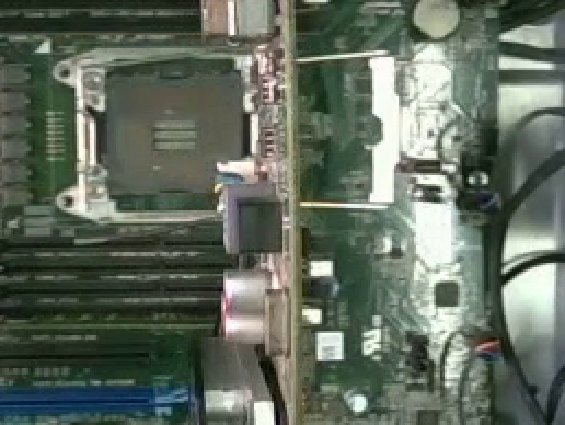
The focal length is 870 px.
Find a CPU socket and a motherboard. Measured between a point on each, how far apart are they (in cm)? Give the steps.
CPU socket: at (158, 112), depth ≈ 37.2 cm
Motherboard: at (18, 237), depth ≈ 37.5 cm
Gap in the image plane ≈ 8.1 cm
Depth gap = 37.5 - 37.2 = 0.3 cm
Straight-line distance = √(gap in the image plane² + depth gap²) = √(8.1² + 0.3²) = 8.1 cm
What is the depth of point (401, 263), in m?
0.384
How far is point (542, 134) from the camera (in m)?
0.386
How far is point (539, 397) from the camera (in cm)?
40.0
